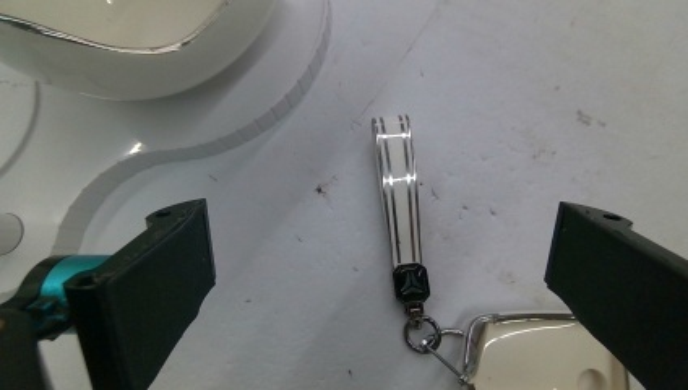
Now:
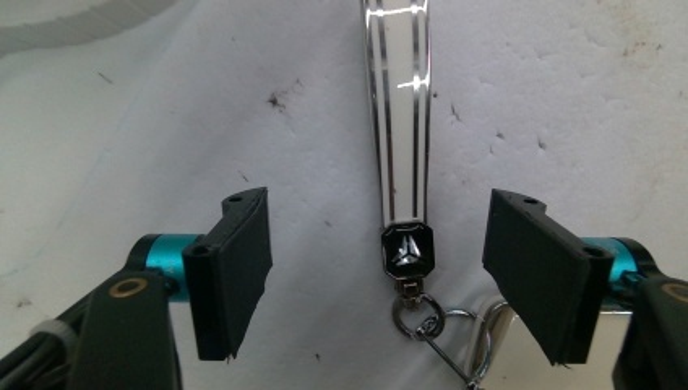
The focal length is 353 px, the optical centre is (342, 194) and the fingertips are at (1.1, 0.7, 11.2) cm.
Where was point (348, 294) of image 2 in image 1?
[371, 320]
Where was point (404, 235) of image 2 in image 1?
[408, 272]
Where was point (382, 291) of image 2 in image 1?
[396, 317]
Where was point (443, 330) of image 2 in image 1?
[441, 344]
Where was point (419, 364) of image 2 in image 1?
[427, 374]
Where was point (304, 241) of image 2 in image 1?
[339, 282]
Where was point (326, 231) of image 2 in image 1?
[354, 274]
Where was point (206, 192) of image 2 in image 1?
[273, 250]
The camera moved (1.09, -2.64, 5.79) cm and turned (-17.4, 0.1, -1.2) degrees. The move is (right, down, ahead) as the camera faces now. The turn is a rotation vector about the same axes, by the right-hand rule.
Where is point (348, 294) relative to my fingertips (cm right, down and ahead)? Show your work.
Same point in image 1: (371, 320)
Lens distortion: small
With the camera's turn undone = (371, 320) rotated by (17.4, -0.1, 1.2) degrees = (367, 208)
Parallax in y = 208 - 294 = -86 px
Pixels from centre = 208 - 194 = 14 px
Depth = (focal length · move down - pixels from centre · move ahead) / parallax = (353 · (-2.64) - 14 · 5.79) / (-86) = (-931.92 - 81.06) / (-86) = -1012.98 / (-86) = 11.8 cm
Right of the camera = (x - centre x) · depth / focal length = (348 - 342) · 11.8 / 353 = 0.2 cm
Down from the camera = (y - centre y) · depth / focal length = (294 - 194) · 11.8 / 353 = 3.3 cm
Offset = (right, down, depth) - fingertips = (0.2, 3.3, 11.8) - (1.1, 0.7, 11.2) = (-0.9, 2.6, 0.6) cm
Between the fingers? no
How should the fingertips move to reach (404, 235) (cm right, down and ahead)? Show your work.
Same point in image 1: (408, 272)
Lens distortion: small
With the camera's turn undone = (408, 272) rotated by (17.4, -0.1, 1.2) degrees = (406, 165)
Parallax in y = 165 - 235 = -70 px
Pixels from centre = 165 - 194 = -29 px
Depth = (focal length · move down - pixels from centre · move ahead) / parallax = (353 · (-2.64) - (-29) · 5.79) / (-70) = (-931.92 - (-167.91)) / (-70) = -764.01 / (-70) = 10.9 cm
Right of the camera = (x - centre x) · depth / focal length = (404 - 342) · 10.9 / 353 = 1.9 cm
Down from the camera = (y - centre y) · depth / focal length = (235 - 194) · 10.9 / 353 = 1.3 cm
Offset = (right, down, depth) - fingertips = (1.9, 1.3, 10.9) - (1.1, 0.7, 11.2) = (0.8, 0.6, -0.3) cm
Between the fingers? yes
